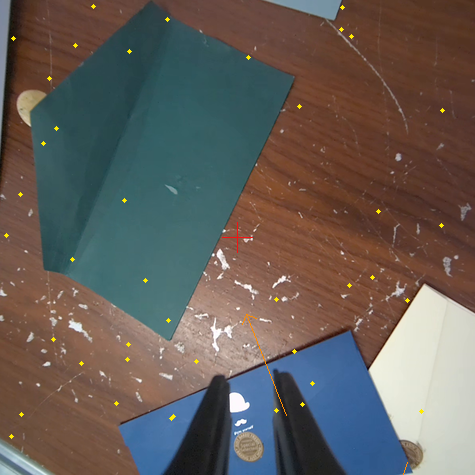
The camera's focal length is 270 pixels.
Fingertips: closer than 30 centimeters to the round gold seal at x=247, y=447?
Yes

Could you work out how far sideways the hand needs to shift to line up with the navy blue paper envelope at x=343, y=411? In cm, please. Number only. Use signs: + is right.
8.1

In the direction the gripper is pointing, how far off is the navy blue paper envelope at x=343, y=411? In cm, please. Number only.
6.7

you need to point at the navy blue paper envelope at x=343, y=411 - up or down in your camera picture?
down

